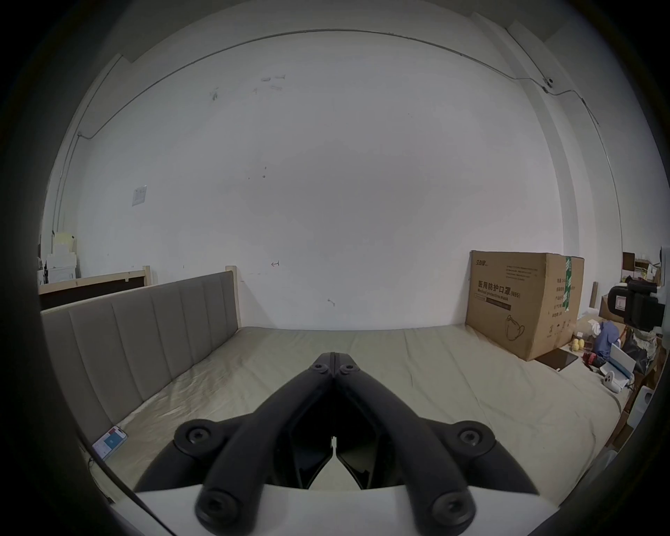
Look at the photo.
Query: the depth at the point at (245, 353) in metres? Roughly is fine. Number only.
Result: 0.80
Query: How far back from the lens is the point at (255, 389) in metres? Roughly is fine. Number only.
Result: 0.56
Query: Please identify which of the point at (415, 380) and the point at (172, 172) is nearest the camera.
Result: point at (415, 380)
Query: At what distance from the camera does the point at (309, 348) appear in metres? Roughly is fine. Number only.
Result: 0.90
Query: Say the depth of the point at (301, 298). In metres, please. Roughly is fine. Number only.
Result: 1.15
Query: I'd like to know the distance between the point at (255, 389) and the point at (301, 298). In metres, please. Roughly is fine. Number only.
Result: 0.64
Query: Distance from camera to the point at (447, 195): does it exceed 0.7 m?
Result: yes
